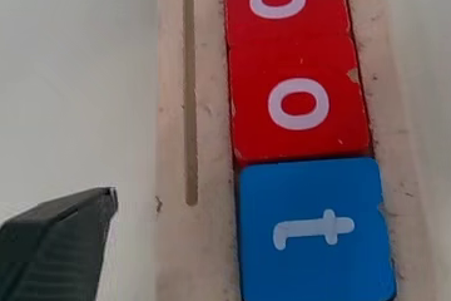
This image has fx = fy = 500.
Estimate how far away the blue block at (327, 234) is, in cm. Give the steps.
Real size ≈ 3.1 cm
Endpoints: (240, 242), (387, 230)
Size in the image = sqrt((387 - 240)^2 + (242 - 230)^2) = 147 px
Distance = focal length * real size / size in the image = 500 * 3.1 / 147 = 10.5 cm
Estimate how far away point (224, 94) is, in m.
0.132
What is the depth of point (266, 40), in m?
0.121
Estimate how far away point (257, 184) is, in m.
0.107
